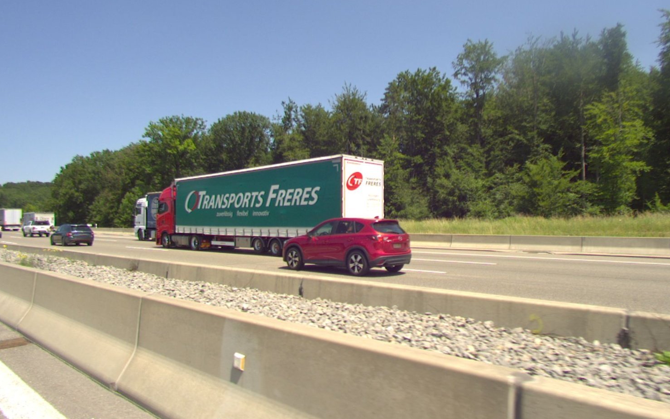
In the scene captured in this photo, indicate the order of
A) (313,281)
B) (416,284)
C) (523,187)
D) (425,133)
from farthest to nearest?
(425,133) → (523,187) → (313,281) → (416,284)

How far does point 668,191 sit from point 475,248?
64368mm

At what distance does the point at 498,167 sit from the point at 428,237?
2259 inches

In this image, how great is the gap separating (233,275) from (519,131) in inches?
2639

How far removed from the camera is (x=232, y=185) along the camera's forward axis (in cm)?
2274

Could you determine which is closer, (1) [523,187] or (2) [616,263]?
(2) [616,263]

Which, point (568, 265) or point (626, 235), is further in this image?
point (626, 235)

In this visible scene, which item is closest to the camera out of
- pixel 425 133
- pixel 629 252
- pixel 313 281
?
pixel 313 281

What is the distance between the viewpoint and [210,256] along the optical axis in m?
22.2

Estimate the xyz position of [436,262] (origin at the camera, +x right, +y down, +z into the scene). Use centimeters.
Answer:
(253, 127, 1108)

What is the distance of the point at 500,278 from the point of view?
1205 centimetres

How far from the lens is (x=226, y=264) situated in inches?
687

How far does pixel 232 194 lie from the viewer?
894 inches

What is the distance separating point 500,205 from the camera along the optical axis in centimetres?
5377

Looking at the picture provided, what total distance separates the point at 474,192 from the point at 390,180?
3620 centimetres

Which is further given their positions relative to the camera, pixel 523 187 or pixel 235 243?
pixel 523 187

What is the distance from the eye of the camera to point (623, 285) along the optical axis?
1025cm

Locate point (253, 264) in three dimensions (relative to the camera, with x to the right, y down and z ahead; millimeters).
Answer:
(-3092, 2042, 17432)

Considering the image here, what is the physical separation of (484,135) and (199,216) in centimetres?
5115

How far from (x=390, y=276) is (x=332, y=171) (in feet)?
20.0

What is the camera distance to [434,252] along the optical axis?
11.1 m

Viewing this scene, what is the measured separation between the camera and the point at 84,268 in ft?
31.7

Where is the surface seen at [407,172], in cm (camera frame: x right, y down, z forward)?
(281, -139, 1732)
